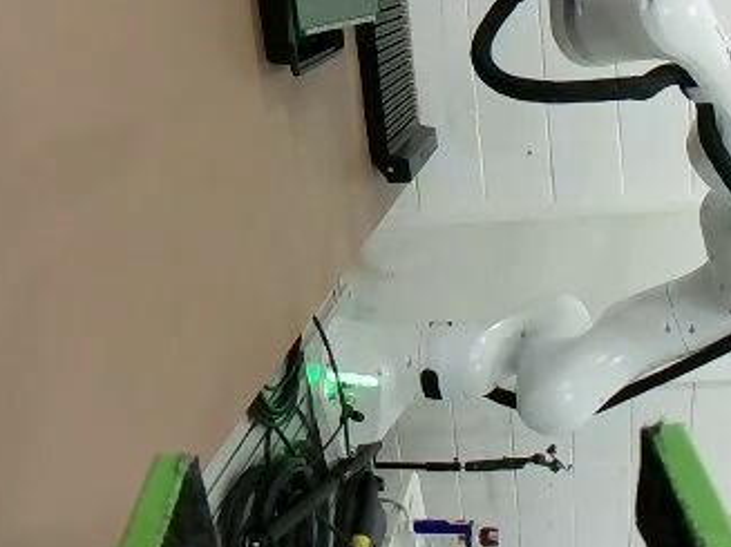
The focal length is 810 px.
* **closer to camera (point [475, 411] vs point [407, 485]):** Point [407, 485]
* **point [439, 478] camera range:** 2.63 meters
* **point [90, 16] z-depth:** 0.42 meters
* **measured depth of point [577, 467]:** 2.47 meters
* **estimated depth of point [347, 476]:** 1.18 meters
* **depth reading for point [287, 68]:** 0.71 meters
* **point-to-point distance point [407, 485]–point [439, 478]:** 1.25 meters
